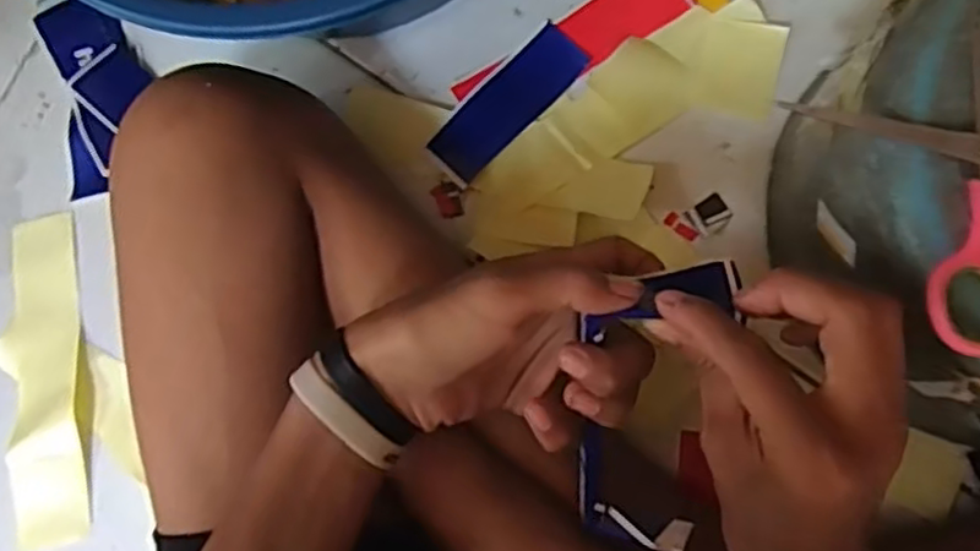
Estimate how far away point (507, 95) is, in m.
0.499
